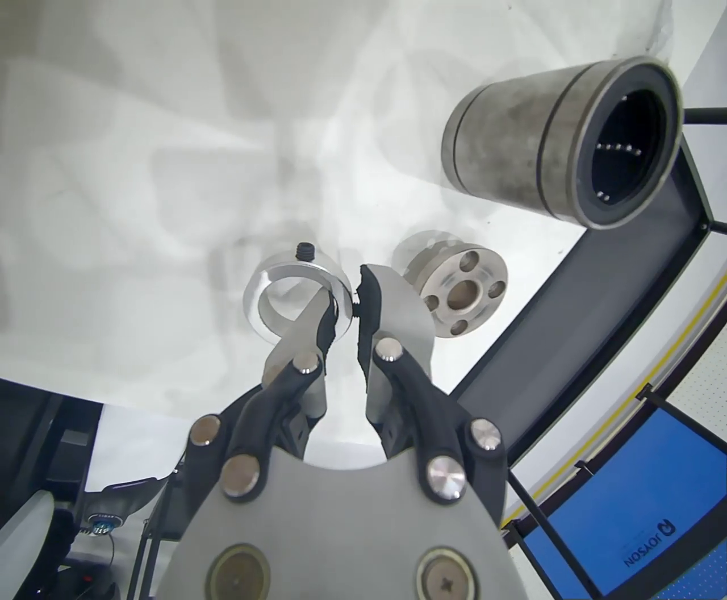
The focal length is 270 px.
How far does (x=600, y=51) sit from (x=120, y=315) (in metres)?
0.28

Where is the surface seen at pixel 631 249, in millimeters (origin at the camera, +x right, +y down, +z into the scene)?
(578, -81, 510)

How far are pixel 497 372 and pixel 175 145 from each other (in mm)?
619

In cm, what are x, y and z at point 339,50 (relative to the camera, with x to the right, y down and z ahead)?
(-0.5, -9.5, 10.3)

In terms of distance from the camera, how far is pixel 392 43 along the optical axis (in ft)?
0.35

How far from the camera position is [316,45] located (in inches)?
3.96

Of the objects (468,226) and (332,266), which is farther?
(468,226)

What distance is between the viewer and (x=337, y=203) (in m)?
0.13

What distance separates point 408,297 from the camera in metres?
0.10

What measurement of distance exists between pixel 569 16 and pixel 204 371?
0.885 ft

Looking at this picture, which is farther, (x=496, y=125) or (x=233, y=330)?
(x=233, y=330)

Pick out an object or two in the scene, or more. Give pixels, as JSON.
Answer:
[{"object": "silver ring", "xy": [289, 266]}]

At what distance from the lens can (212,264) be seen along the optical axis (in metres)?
0.13

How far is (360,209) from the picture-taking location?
13.5cm

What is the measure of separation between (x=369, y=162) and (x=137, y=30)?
0.10 metres

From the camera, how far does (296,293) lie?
14.8cm

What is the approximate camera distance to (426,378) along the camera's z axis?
80mm
